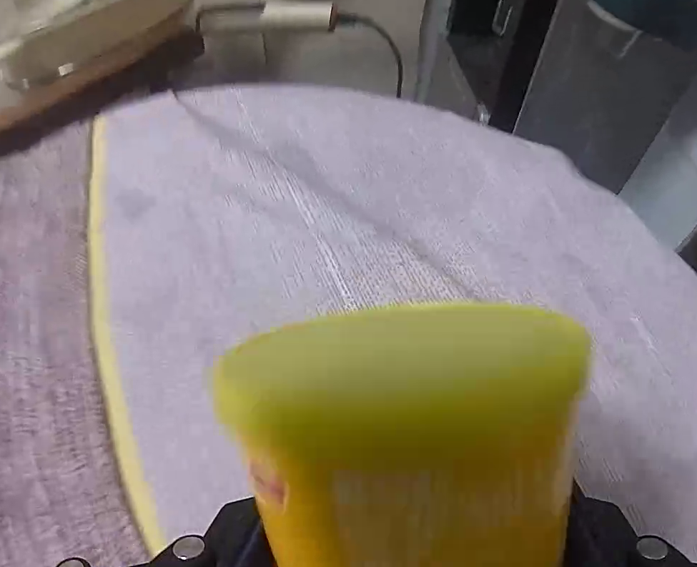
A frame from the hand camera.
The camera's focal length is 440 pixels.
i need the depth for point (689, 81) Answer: The distance from the camera to point (689, 81) is 430 mm.
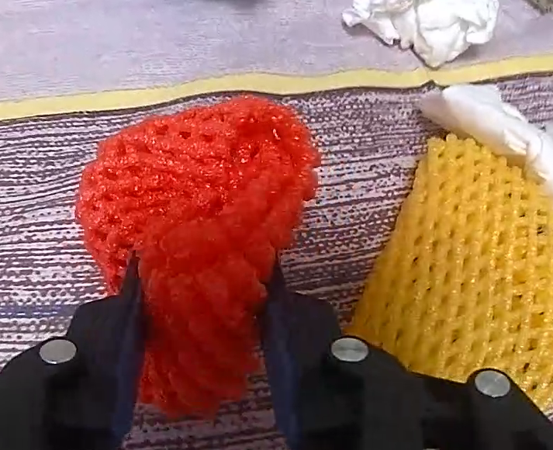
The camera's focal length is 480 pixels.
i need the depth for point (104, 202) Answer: The distance from the camera to point (104, 202) is 126 mm.
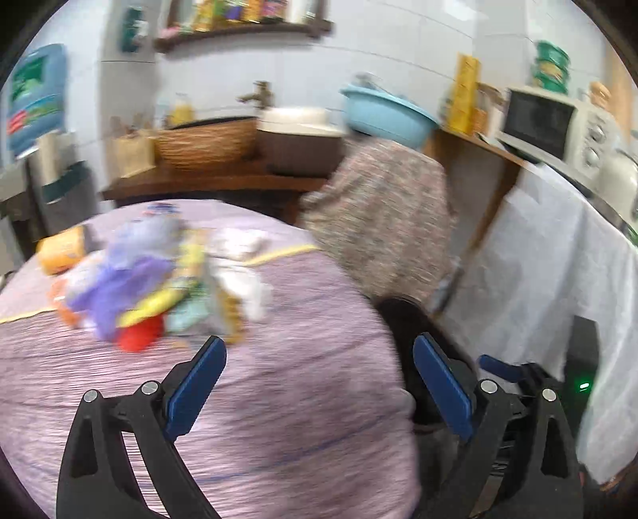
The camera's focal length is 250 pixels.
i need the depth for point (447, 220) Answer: The distance from the camera to point (447, 220) is 748 mm.
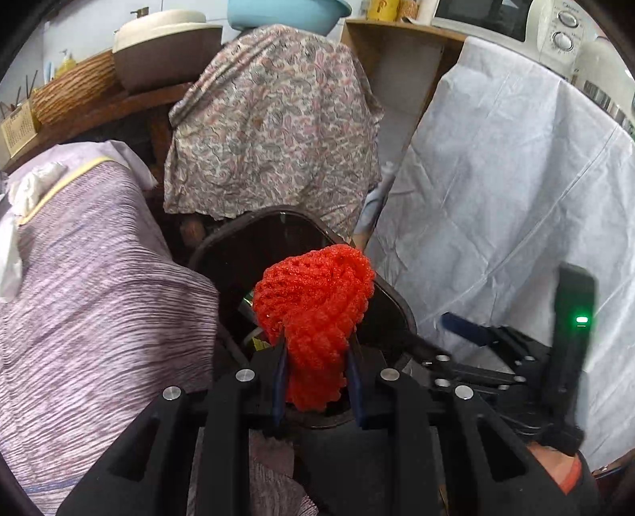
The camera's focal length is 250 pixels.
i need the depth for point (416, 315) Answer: The distance from the camera to point (416, 315) is 520 mm.
